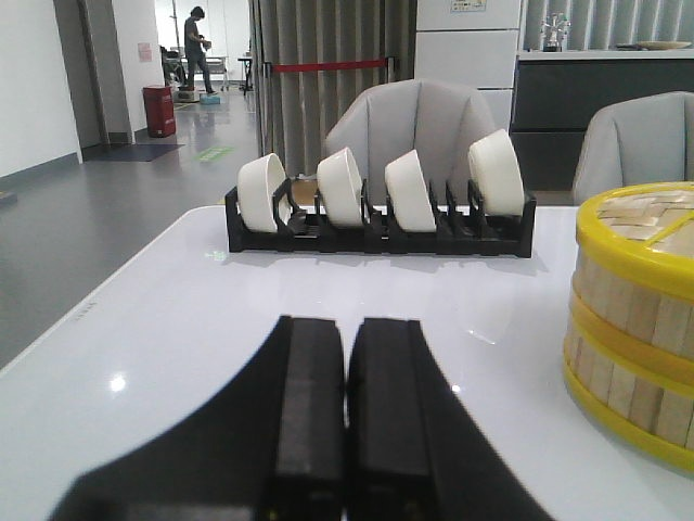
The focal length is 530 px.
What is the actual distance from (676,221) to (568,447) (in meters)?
0.170

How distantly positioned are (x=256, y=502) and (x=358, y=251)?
65.6 cm

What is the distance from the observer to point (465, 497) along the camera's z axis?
0.069 metres

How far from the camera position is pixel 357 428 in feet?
0.271

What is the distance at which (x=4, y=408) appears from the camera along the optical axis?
0.416 meters

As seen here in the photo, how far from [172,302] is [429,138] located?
1.098 meters

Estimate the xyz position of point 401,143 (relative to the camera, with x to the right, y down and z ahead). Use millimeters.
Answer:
(158, -272, 1562)

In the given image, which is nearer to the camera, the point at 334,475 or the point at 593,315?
the point at 334,475

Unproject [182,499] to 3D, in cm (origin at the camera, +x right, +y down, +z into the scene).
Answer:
(-1.9, 3.1, 6.3)

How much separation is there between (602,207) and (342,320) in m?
0.264

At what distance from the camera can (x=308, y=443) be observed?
0.256 ft

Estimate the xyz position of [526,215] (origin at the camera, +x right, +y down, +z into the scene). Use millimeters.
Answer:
(228, -27, 681)

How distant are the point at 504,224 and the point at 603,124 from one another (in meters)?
0.480

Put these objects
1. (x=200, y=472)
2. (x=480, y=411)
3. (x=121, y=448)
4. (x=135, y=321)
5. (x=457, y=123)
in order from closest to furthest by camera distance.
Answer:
(x=200, y=472) → (x=121, y=448) → (x=480, y=411) → (x=135, y=321) → (x=457, y=123)

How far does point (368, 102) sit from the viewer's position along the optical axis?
155.2 cm

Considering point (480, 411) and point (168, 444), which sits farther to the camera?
point (480, 411)

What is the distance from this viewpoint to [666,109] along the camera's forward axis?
41.28 inches

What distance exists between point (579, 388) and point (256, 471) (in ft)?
1.317

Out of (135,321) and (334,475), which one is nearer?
(334,475)

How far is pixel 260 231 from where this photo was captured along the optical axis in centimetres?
72.8

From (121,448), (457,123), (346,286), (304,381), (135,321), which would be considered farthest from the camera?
(457,123)

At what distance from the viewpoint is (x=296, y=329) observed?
107mm

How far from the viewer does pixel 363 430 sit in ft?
0.265
